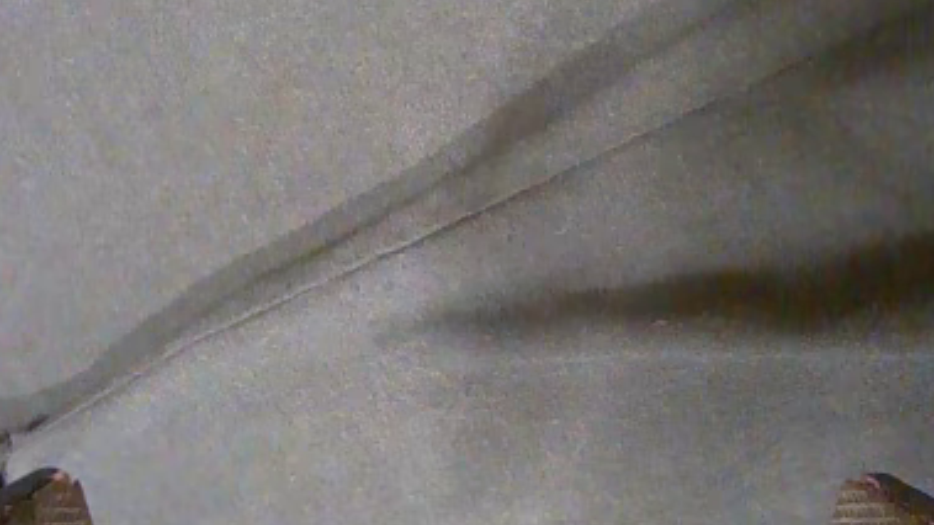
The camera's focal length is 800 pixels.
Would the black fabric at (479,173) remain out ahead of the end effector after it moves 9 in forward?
no
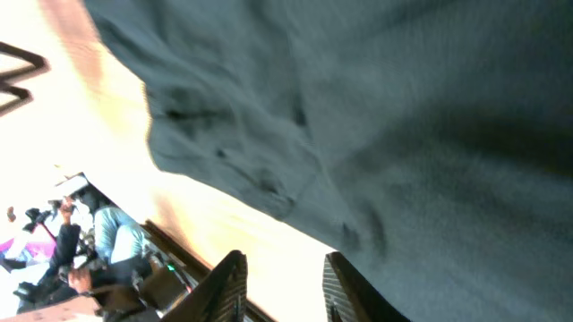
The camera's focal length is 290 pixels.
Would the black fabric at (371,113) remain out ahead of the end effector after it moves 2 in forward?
yes
